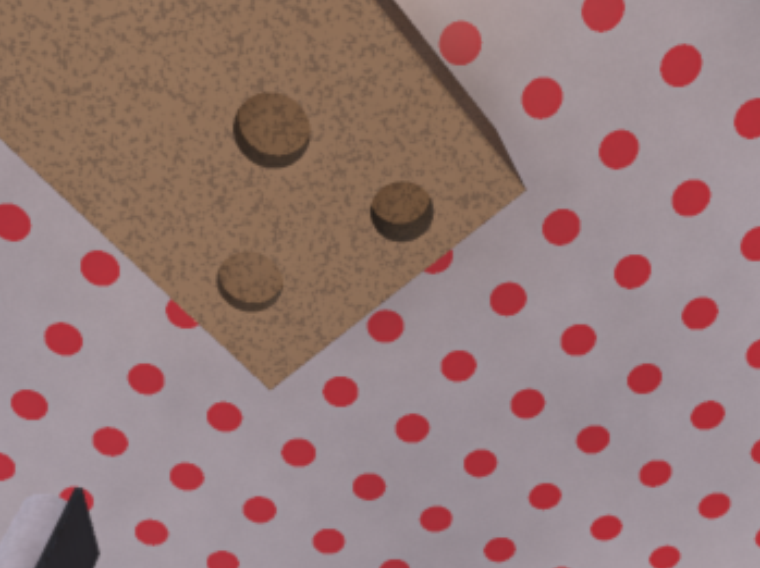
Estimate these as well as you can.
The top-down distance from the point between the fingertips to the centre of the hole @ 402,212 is 0.032 m.
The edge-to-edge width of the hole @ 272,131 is 0.013 m.
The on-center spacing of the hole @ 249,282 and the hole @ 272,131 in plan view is 0.029 m.
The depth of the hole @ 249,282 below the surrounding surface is 0.004 m.
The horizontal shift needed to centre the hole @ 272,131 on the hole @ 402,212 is 0.027 m.
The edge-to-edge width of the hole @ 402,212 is 0.012 m.
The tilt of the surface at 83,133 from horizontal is 0°.
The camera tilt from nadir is 24°.
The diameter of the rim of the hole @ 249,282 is 0.012 m.
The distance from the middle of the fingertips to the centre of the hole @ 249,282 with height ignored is 0.036 m.
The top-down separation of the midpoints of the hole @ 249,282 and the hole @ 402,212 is 0.031 m.
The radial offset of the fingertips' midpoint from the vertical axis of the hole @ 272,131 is 0.053 m.
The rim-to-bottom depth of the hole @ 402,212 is 0.010 m.
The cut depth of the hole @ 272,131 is 0.008 m.
